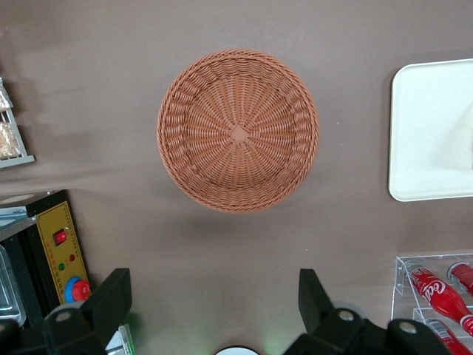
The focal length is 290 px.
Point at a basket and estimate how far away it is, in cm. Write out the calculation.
Pixel: (239, 120)
Opposite edges: (238, 49), (238, 211)
Span in pixels = 211 - 49 = 162 px
Real span: about 29.1 cm
Distance = focal length * real span / span in pixels = 290 * 29.1 / 162 = 52.1 cm
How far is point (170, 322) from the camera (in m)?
0.679
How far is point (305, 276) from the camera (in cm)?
13.6
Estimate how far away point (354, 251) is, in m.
0.624
